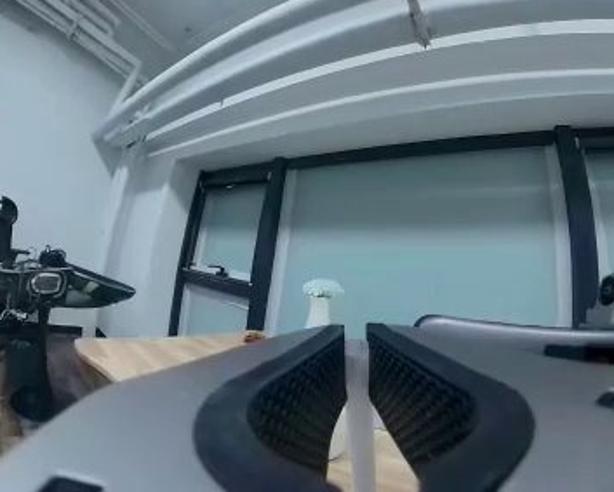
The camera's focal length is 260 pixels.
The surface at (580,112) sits 64.6 centimetres from the camera.
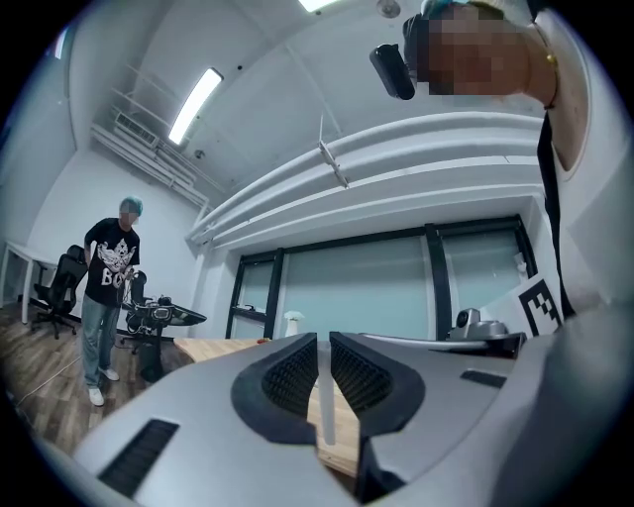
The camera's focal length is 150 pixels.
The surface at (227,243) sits 226.3 centimetres from the camera.
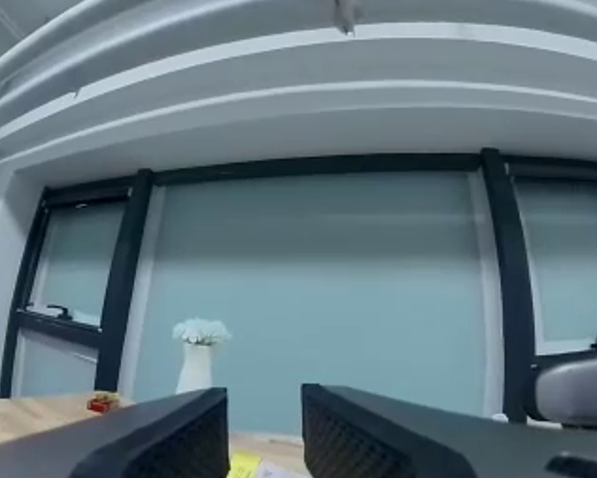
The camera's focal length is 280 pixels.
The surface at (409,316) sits 101.8 centimetres from the camera.
